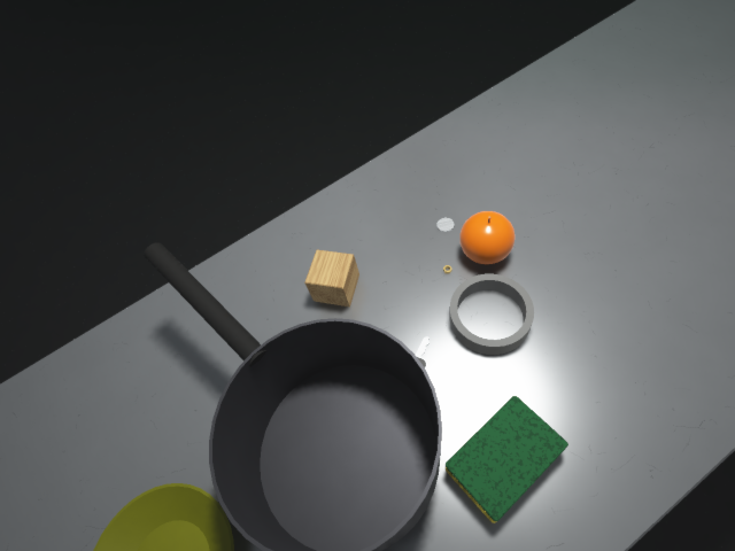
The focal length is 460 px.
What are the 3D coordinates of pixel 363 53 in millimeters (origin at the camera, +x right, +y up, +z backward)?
(-18, 1016, -2080)

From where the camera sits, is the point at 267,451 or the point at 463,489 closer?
the point at 463,489

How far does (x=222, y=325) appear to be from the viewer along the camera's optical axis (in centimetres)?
44.1

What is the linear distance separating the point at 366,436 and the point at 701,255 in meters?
0.446

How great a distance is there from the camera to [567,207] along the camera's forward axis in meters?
0.604

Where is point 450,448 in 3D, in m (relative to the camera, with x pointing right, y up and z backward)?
(0.086, -0.178, -0.469)

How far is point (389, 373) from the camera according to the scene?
1.681ft

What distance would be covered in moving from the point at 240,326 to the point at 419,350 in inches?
8.05

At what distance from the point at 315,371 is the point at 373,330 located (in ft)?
0.427

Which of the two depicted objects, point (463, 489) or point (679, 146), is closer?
point (463, 489)

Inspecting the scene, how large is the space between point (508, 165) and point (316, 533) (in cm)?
52.6

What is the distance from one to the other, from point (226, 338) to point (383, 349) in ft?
0.503

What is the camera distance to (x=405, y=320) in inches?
21.69

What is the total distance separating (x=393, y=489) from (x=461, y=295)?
0.223 metres

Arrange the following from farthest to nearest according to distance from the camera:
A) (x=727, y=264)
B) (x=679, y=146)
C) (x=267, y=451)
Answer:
(x=679, y=146) → (x=727, y=264) → (x=267, y=451)

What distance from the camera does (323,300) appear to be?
57.3 centimetres

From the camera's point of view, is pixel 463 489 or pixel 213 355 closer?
pixel 463 489

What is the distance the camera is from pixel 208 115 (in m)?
2.004

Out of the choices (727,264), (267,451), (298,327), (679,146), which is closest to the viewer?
(298,327)

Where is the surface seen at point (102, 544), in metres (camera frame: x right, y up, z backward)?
(-0.260, -0.265, -0.447)

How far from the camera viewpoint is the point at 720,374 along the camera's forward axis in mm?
468

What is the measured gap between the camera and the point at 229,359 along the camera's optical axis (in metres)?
0.558

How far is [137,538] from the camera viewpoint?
0.460 metres
